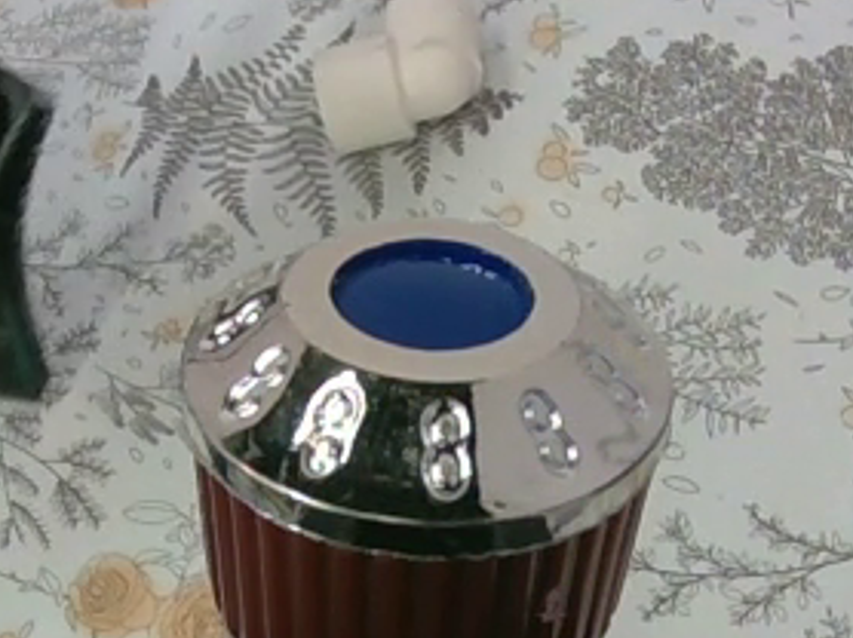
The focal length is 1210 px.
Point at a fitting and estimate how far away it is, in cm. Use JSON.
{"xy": [397, 59], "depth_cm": 43.5}
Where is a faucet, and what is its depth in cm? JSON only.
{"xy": [428, 443], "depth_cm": 8.4}
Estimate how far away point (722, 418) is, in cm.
37.7
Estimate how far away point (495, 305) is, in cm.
9.3
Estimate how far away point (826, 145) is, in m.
0.405
